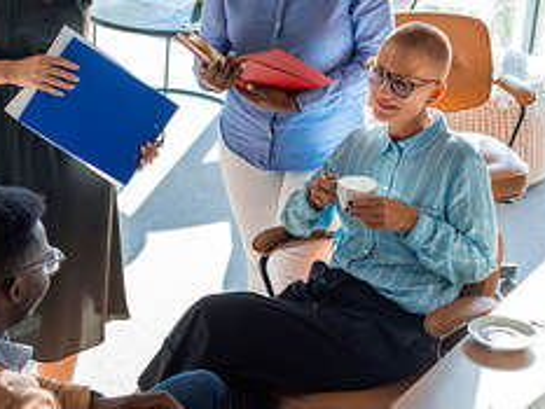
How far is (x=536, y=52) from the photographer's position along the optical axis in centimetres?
658

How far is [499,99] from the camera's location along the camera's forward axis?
5.38 meters

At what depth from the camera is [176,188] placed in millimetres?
5385

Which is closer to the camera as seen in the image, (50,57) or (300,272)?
(50,57)

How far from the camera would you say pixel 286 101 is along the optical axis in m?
3.19

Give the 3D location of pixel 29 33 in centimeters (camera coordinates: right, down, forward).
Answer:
(-51, -36, 287)

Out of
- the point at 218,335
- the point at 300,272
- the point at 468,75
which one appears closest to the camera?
the point at 218,335

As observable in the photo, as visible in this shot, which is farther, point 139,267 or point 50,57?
point 139,267

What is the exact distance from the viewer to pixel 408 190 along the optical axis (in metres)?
2.86

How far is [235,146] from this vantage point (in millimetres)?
3390

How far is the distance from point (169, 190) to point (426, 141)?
261 centimetres

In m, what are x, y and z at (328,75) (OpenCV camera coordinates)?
(0.14, -0.31, 3.30)

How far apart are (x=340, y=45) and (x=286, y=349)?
2.86ft

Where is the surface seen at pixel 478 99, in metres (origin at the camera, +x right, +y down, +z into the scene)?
(0.67, -0.34, 4.44)

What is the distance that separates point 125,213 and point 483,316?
272 cm

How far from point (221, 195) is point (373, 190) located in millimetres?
2715

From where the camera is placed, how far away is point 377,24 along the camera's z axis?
323cm

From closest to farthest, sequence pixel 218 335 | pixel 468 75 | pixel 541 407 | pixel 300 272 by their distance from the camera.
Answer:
1. pixel 541 407
2. pixel 218 335
3. pixel 300 272
4. pixel 468 75

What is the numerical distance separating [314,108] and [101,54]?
0.59 metres

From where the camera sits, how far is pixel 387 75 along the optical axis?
110 inches

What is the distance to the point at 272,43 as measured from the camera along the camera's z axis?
3.24 metres

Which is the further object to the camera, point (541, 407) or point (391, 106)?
point (391, 106)

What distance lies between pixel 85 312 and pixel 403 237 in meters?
0.84
